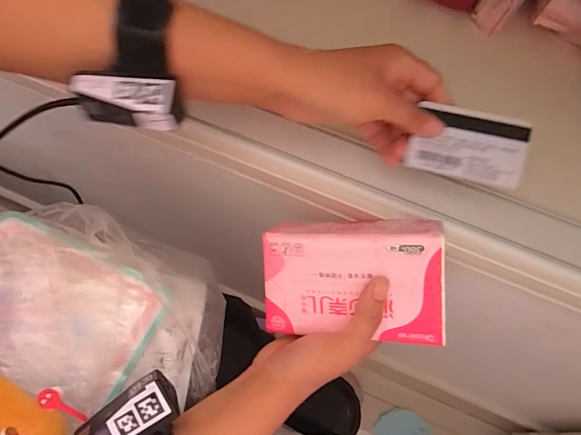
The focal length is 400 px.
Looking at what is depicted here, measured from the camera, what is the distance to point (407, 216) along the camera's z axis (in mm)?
357

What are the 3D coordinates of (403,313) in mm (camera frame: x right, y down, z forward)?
(85, 72, 299)

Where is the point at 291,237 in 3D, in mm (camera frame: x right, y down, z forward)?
(1, 17, 322)

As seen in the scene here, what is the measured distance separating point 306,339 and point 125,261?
0.163 metres

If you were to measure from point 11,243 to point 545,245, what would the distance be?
17.46 inches

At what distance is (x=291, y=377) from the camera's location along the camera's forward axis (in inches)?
11.75

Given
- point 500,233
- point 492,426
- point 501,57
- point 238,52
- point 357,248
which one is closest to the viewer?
point 238,52

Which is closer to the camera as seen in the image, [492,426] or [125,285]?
[125,285]

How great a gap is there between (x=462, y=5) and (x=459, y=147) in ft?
0.901

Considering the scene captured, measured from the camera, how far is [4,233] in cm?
31.9

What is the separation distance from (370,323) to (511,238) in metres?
0.162

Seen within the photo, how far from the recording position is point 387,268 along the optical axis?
299 mm

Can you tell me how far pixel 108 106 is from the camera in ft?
0.866

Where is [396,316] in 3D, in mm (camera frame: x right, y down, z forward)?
(80, 75, 301)

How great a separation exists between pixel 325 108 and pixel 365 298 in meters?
0.143

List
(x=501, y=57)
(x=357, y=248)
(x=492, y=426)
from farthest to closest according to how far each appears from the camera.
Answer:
(x=492, y=426), (x=501, y=57), (x=357, y=248)

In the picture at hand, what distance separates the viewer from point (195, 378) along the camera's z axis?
33.7 cm

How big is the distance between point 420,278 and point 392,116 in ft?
0.399

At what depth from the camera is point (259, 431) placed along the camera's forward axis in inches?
11.52

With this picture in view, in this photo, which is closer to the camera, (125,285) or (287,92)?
(287,92)

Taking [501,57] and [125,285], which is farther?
[501,57]

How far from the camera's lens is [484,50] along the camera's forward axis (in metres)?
0.531

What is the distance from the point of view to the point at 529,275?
344 mm
